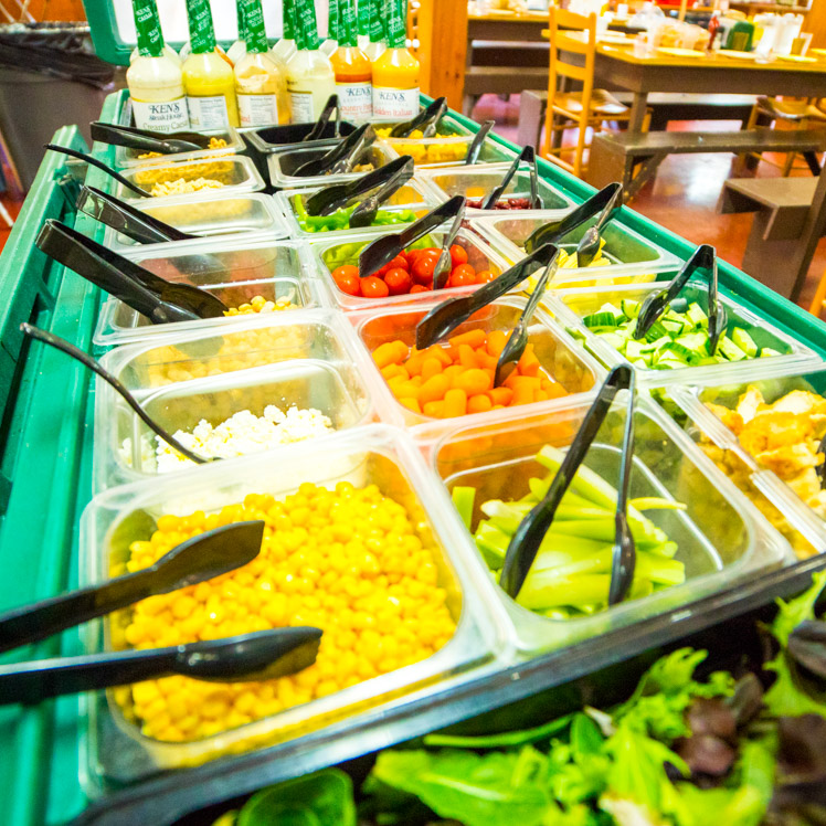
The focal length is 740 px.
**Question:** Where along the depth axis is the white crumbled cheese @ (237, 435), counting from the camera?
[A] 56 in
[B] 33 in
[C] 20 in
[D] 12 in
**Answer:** [C] 20 in

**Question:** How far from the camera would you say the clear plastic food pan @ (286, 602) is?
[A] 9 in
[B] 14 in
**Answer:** [B] 14 in

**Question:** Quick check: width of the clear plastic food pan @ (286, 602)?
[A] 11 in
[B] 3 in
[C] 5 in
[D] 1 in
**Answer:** [C] 5 in

